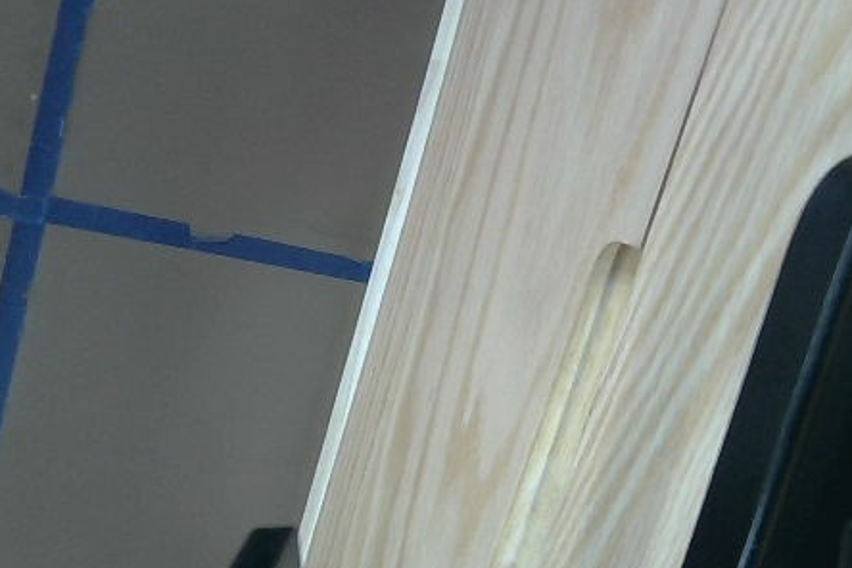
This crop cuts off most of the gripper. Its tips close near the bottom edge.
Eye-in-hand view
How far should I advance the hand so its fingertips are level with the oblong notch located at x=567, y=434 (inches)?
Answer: Approximately 3.7 inches
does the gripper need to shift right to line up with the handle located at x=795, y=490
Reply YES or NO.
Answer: YES
